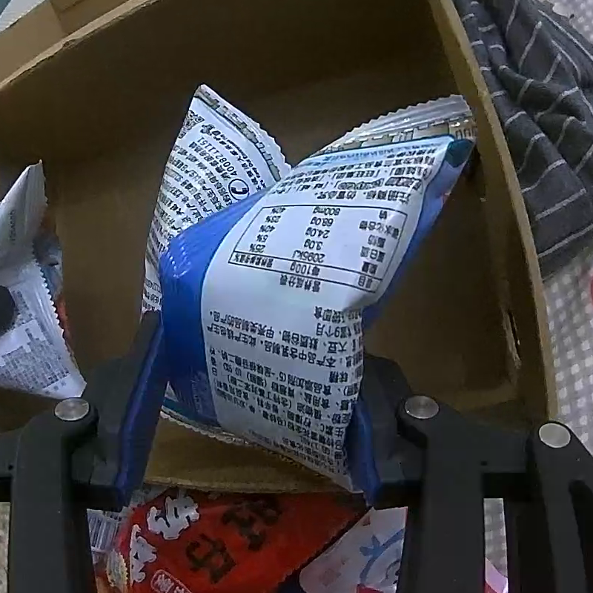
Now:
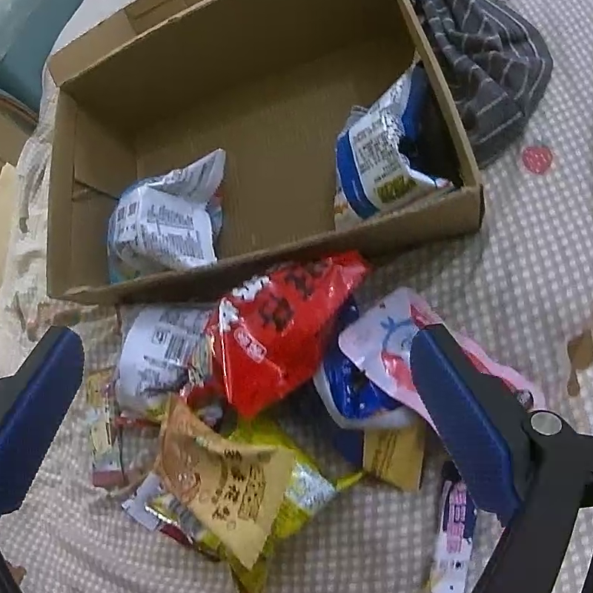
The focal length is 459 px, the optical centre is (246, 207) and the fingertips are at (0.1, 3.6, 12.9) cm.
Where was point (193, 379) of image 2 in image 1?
[112, 579]
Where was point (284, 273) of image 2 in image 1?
[223, 509]
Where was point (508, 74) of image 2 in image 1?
[591, 160]
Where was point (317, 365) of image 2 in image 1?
out of view
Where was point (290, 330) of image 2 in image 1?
[228, 582]
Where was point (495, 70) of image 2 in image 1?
[570, 148]
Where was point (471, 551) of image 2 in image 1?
out of view
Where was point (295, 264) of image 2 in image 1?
[239, 501]
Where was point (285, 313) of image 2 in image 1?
[223, 561]
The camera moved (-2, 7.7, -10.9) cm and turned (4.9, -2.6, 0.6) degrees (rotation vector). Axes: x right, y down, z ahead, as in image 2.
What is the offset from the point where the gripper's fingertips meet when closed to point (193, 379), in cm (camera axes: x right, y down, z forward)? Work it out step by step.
Same point in image 1: (112, 579)
Lens distortion: too large to triangulate
Estimated depth ≈ 23.8 cm
Right of the camera ≈ -2.9 cm
Down from the camera ≈ 9.4 cm
From the fingertips = (right, down, depth) − fingertips = (-2.9, 9.4, 23.8) − (0.1, 3.6, 12.9) = (-3.0, 5.8, 10.9) cm
If I closed now, would that point be between the fingertips? no
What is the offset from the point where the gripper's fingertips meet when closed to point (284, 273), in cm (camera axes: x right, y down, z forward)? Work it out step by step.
Same point in image 1: (223, 509)
Lens distortion: too large to triangulate
Estimated depth ≈ 22.7 cm
Right of the camera = (x − centre x) × depth ÷ focal length = (284 − 246) × 22.7 ÷ 459 = 1.9 cm
Down from the camera = (y − centre y) × depth ÷ focal length = (273 − 207) × 22.7 ÷ 459 = 3.3 cm
From the fingertips = (right, down, depth) − fingertips = (1.9, 3.3, 22.7) − (0.1, 3.6, 12.9) = (1.8, -0.3, 9.8) cm
If I closed now, would that point be between the fingertips? no
